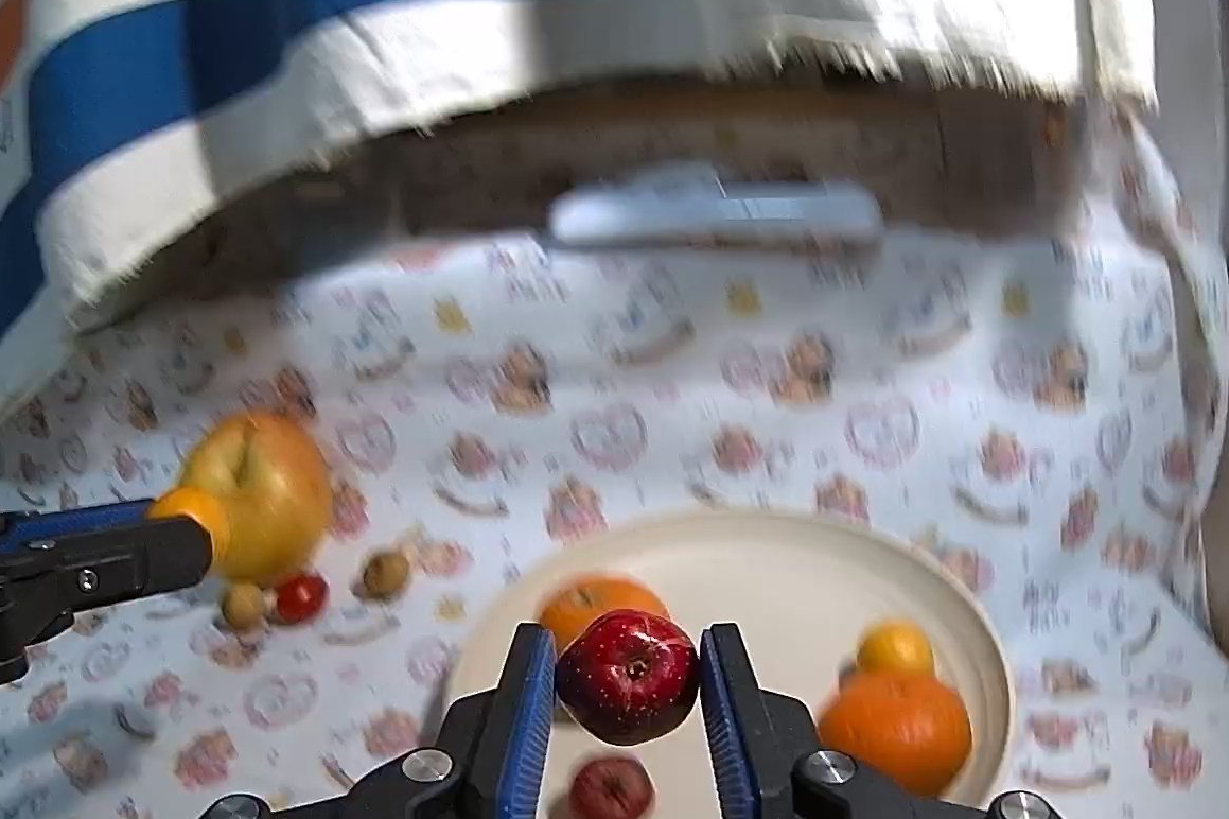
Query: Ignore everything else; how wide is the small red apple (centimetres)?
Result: 2.7 cm
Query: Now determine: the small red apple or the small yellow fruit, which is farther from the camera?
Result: the small yellow fruit
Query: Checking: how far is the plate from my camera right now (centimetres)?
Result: 21.0 cm
